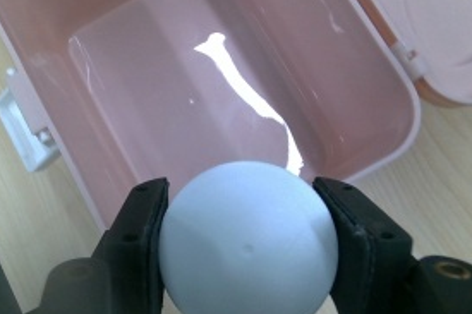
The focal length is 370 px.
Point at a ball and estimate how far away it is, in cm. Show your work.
Pixel: (249, 253)
Edges: (160, 252), (337, 252)
Apparent size = 337 - 160 = 177 px
Physical size ≈ 4.0 cm
Distance = focal length · physical size / apparent size = 370 · 4.0 / 177 = 8.4 cm
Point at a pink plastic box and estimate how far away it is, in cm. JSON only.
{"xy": [184, 76], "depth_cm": 30.6}
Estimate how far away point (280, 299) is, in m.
0.079
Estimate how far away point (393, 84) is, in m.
0.183
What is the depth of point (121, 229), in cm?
7.9
